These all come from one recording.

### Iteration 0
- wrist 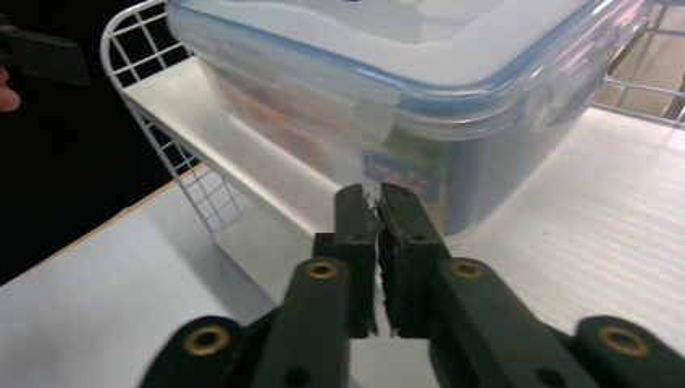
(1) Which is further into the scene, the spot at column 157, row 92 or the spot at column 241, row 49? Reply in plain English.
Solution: Probably the spot at column 157, row 92.

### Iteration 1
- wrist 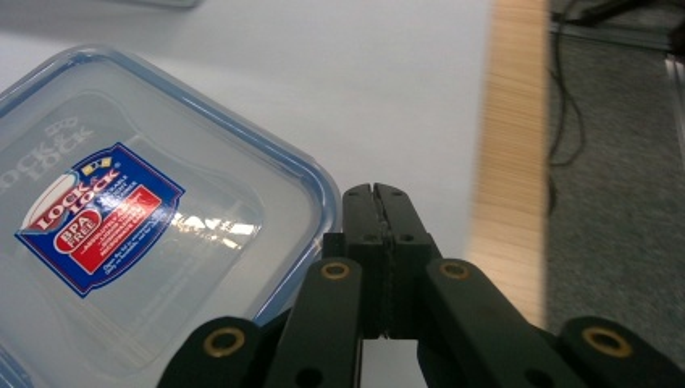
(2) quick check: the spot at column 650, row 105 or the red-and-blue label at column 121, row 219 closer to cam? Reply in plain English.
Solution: The red-and-blue label at column 121, row 219 is in front.
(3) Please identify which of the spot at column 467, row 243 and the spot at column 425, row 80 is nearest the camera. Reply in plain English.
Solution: The spot at column 467, row 243 is nearer the lens.
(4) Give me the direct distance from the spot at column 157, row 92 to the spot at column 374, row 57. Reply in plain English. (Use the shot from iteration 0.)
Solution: Roughly 23.1 centimeters in a straight line.
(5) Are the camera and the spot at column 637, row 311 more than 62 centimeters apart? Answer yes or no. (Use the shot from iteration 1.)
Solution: yes
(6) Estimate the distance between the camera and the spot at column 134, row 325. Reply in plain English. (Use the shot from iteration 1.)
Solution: 12.9 centimeters.
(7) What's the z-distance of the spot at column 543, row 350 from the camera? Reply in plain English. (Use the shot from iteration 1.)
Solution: That's 5.0 centimeters.
